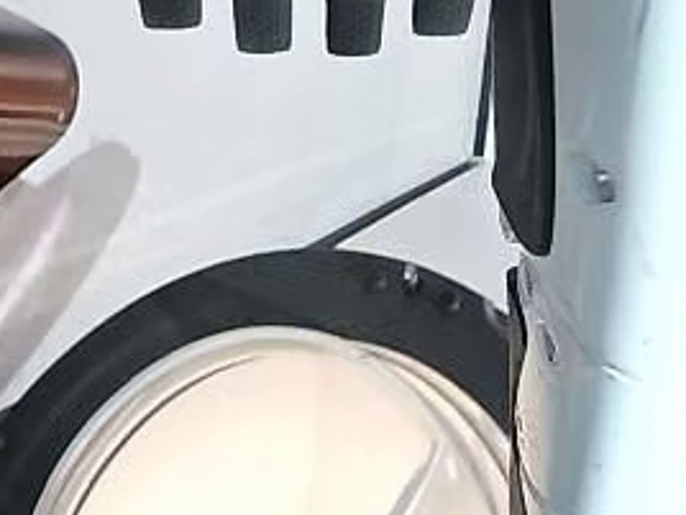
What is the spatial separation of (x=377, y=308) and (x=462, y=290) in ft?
0.184

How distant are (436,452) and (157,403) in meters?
0.175

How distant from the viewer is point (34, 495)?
0.525m

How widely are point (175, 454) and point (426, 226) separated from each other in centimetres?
89.8

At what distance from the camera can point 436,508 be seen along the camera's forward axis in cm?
47.3

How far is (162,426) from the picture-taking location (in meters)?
0.547

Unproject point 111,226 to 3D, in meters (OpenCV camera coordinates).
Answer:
(-0.251, -0.034, 0.900)

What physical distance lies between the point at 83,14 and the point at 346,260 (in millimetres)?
396

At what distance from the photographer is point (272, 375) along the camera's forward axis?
52.0 cm

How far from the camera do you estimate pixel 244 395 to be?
1.762 ft

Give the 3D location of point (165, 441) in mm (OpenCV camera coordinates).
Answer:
(-113, 114, 554)

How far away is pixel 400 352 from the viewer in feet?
1.748

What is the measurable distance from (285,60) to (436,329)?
653mm

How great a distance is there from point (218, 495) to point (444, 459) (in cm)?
17.8

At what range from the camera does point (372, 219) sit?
1.434 meters

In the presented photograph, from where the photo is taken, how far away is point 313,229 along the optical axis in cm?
128.9

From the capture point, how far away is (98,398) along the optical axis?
1.879 ft

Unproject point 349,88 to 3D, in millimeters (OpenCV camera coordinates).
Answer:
(12, -263, 1267)
